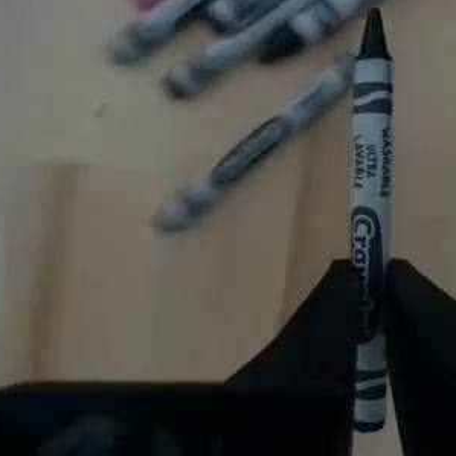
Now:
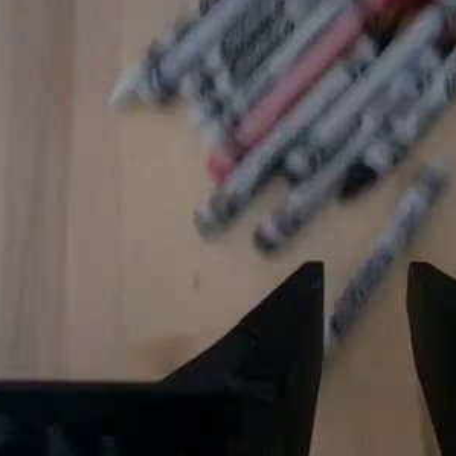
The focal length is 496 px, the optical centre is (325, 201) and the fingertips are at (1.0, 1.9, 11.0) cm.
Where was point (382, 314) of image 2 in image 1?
[275, 180]
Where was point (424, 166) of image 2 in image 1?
[353, 47]
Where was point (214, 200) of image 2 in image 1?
[131, 30]
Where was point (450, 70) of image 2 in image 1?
out of view
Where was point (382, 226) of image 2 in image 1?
[291, 97]
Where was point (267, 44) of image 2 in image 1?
out of view
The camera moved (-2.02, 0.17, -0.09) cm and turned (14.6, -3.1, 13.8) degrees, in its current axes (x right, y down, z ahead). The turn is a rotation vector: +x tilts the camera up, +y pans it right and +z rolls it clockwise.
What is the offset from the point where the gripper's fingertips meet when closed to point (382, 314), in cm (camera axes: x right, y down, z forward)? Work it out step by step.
Same point in image 1: (275, 180)
Lens distortion: small
With the camera's turn undone = (275, 180) rotated by (-14.6, 3.1, -13.8) degrees = (313, 316)
Parallax in x = 313 - 382 = -69 px
Pixels from centre = 313 - 325 = -12 px
Depth = (focal length * move right - pixels from centre * move ahead) / parallax = (496 * (-2.02) - (-12) * (-0.09)) / (-69) = (-1001.92 - 1.08) / (-69) = -1003 / (-69) = 14.5 cm
Right of the camera = (x - centre x) * depth / focal length = (382 - 325) * 14.5 / 496 = 1.7 cm
Down from the camera = (y - centre y) * depth / focal length = (314 - 201) * 14.5 / 496 = 3.3 cm
From the fingertips = (right, down, depth) - fingertips = (1.7, 3.3, 14.5) - (1.0, 1.9, 11.0) = (0.7, 1.4, 3.5) cm
Between the fingers? no
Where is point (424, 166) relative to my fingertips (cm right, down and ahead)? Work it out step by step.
Same point in image 1: (353, 47)
Lens distortion: small
With the camera's turn undone = (353, 47) rotated by (-14.6, 3.1, -13.8) degrees = (357, 171)
Parallax in x = 357 - 424 = -67 px
Pixels from centre = 357 - 325 = 32 px
Depth = (focal length * move right - pixels from centre * move ahead) / parallax = (496 * (-2.02) - 32 * (-0.09)) / (-67) = (-1001.92 - (-2.88)) / (-67) = -999.04 / (-67) = 14.9 cm
Right of the camera = (x - centre x) * depth / focal length = (424 - 325) * 14.9 / 496 = 3.0 cm
Down from the camera = (y - centre y) * depth / focal length = (166 - 201) * 14.9 / 496 = -1.1 cm
From the fingertips = (right, down, depth) - fingertips = (3.0, -1.1, 14.9) - (1.0, 1.9, 11.0) = (2.0, -3.0, 3.9) cm
Between the fingers? no
